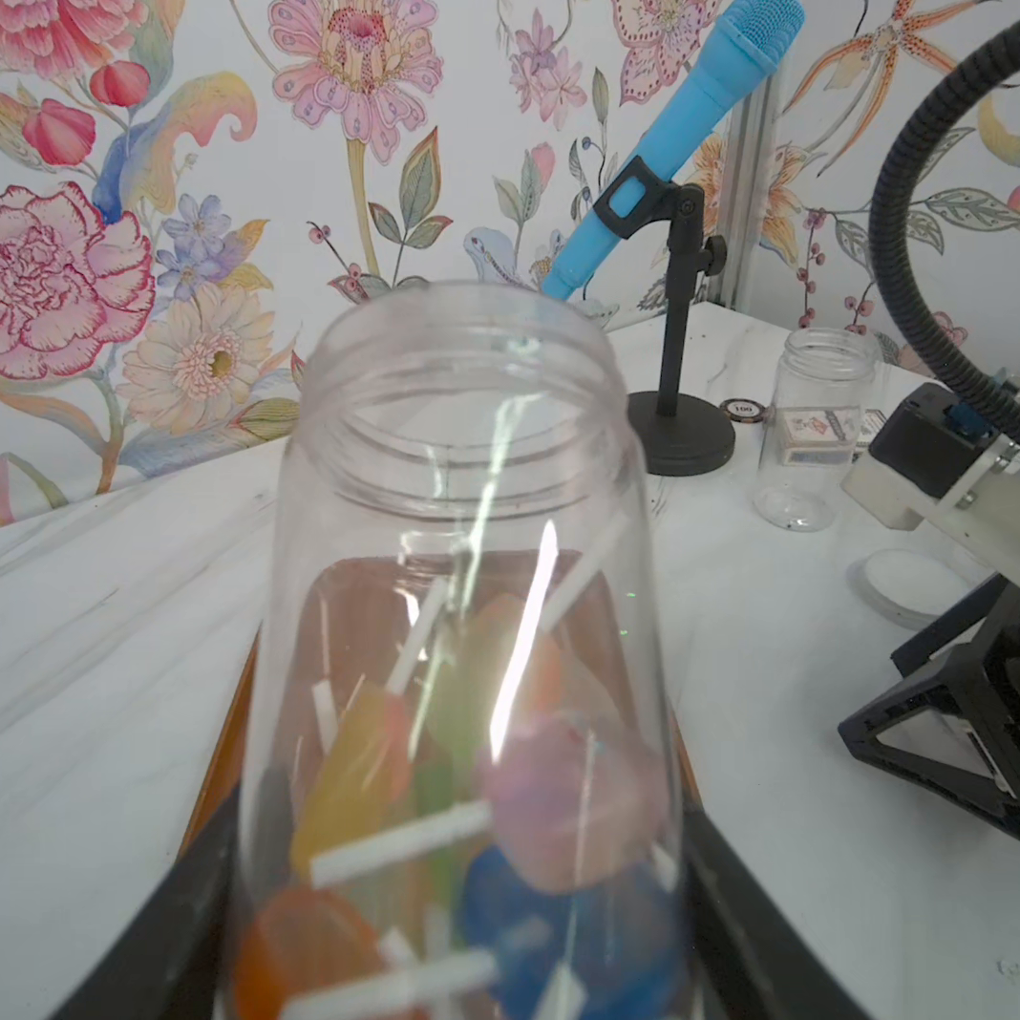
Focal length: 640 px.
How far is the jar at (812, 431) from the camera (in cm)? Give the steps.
True size ~ 12.9 cm
Edges: (790, 529), (837, 329)
Size in the image = sqrt((837 - 790)**2 + (529 - 329)**2) = 205 px
Distance from the camera = focal length * true size / size in the image = 640 * 12.9 / 205 = 40.3 cm
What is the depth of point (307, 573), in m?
0.079
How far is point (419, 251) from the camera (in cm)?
62.9
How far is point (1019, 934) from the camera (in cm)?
24.4
